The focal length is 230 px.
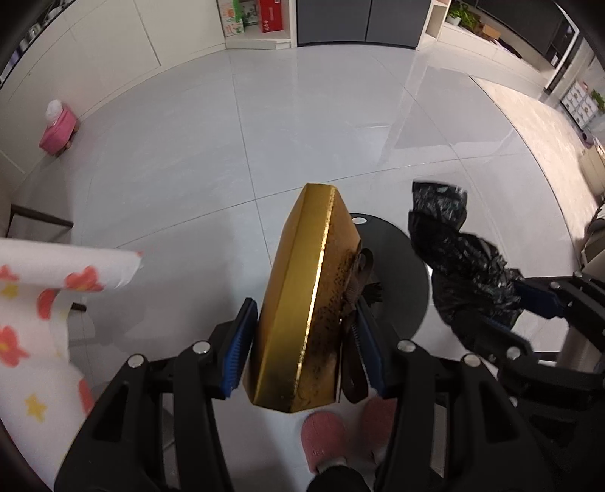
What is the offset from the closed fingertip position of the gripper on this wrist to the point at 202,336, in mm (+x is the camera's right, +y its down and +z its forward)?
(-267, 206, 407)

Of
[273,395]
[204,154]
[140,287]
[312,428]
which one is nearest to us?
[273,395]

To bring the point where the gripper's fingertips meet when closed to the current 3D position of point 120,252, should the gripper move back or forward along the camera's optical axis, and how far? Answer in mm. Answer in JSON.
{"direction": "forward", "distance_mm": 72}

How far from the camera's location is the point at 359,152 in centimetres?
70.6

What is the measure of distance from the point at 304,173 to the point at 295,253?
2.074 ft

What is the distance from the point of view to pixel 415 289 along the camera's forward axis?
0.34 metres

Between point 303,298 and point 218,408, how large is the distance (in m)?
0.62

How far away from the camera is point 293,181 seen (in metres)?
0.67

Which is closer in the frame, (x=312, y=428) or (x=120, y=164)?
(x=312, y=428)

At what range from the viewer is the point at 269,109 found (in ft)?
2.54

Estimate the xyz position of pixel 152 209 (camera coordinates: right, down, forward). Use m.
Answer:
(-0.506, -0.121, 0.649)

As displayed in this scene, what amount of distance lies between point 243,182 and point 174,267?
32.6cm

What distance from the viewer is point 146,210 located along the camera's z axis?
0.65 m

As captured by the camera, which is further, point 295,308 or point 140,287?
point 140,287

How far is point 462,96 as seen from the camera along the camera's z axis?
0.86 m

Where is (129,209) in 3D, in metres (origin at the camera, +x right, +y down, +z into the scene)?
(-0.621, -0.128, 0.652)

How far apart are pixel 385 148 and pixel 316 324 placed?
0.78 meters

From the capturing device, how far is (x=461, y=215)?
12.4cm

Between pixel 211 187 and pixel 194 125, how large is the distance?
0.34 m

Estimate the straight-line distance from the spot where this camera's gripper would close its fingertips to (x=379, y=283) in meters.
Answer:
0.40

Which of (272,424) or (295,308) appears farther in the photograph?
(272,424)

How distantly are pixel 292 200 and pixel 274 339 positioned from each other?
0.60m

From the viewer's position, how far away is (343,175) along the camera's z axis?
67.7cm

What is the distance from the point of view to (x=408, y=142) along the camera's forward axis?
727mm

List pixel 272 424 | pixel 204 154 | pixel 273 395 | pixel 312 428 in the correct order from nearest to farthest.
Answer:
pixel 273 395 < pixel 312 428 < pixel 272 424 < pixel 204 154

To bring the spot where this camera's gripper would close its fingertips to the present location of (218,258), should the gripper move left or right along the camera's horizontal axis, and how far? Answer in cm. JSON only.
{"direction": "left", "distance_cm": 23.1}

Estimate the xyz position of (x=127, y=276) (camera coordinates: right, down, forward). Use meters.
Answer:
(-0.195, 0.034, 0.201)
